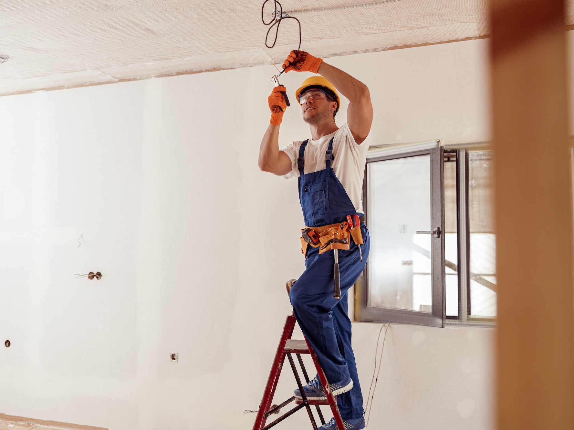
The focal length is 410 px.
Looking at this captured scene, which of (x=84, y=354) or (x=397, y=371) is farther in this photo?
(x=84, y=354)

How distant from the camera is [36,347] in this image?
306 cm

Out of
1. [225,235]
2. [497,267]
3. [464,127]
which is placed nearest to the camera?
[497,267]

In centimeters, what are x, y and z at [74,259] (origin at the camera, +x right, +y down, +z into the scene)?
(-154, 32, 303)

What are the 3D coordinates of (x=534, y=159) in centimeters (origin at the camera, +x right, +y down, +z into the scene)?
(17, -4, 28)

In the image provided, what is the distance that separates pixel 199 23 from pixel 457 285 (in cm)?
206

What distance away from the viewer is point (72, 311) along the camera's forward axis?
118 inches

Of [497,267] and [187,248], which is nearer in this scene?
[497,267]

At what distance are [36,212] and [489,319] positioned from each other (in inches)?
126

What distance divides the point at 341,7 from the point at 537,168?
215 centimetres

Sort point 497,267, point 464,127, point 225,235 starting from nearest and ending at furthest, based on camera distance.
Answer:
1. point 497,267
2. point 464,127
3. point 225,235

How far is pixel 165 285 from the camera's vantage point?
2.79 m

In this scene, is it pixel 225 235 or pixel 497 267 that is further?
pixel 225 235

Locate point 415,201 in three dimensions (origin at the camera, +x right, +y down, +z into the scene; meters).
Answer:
(0.76, -0.08, 2.39)

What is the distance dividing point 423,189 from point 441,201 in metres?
0.17

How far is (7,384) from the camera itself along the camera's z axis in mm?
3125

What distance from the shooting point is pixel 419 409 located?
224cm

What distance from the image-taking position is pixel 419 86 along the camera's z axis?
2374 millimetres

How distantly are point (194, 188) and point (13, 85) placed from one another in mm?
1790

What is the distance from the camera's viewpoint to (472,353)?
2.18 metres

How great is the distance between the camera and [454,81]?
91.4 inches

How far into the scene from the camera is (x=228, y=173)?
2.73 m

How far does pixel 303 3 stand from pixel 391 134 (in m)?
0.86
